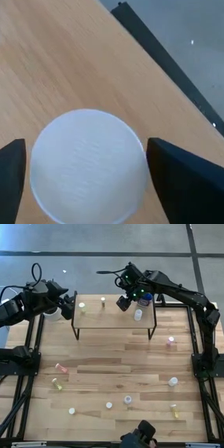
Which lies at a shorter distance from the camera: point (x=29, y=4) or point (x=9, y=166)?
Options: point (x=9, y=166) | point (x=29, y=4)
point (x=9, y=166)
Depth to point (x=178, y=104), please.
Options: 172 mm | 118 mm
172 mm
Could you estimate how far point (x=178, y=8) is from the camera?
Options: 744 mm | 1250 mm
1250 mm
Report the depth value at point (x=16, y=72).
Options: 161 mm | 254 mm
161 mm
is point (x=125, y=214) more distant from the lens than point (x=127, y=16)
Options: Yes | No
No
Taking depth into account, what's the distance between point (x=29, y=4) and point (x=178, y=104)?
Options: 45 mm | 74 mm | 121 mm
121 mm
